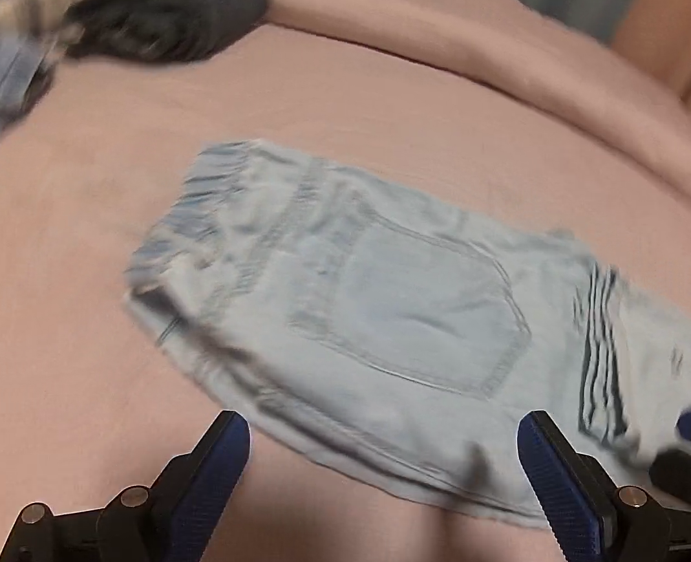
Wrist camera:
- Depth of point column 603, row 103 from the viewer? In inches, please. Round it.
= 18
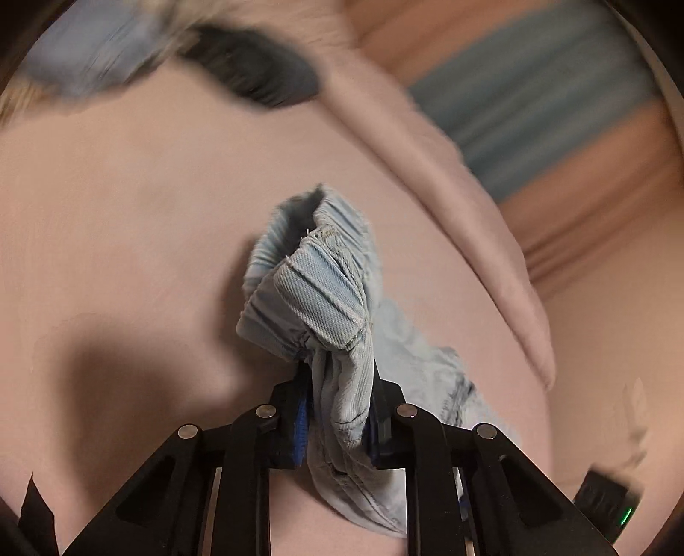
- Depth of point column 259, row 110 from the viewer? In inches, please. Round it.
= 11
